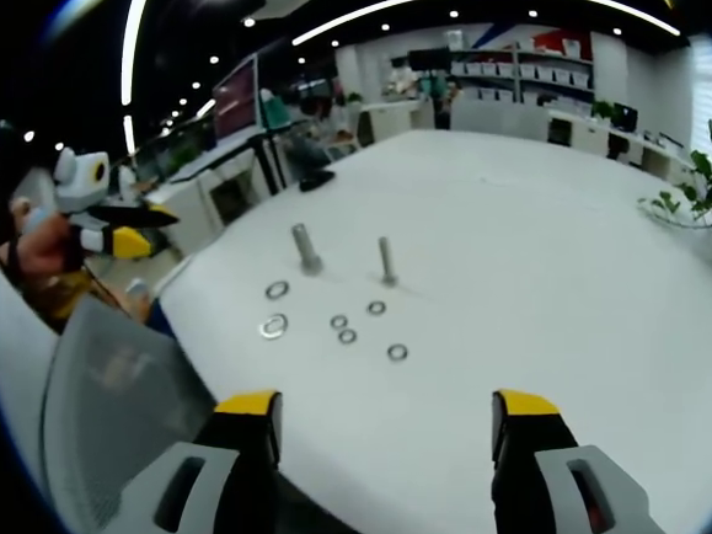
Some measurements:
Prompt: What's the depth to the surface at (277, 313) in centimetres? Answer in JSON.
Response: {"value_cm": 30.6}

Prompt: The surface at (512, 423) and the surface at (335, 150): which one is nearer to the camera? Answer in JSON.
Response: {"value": "surface at (512, 423)"}

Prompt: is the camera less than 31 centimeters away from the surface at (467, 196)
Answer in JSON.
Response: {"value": false}

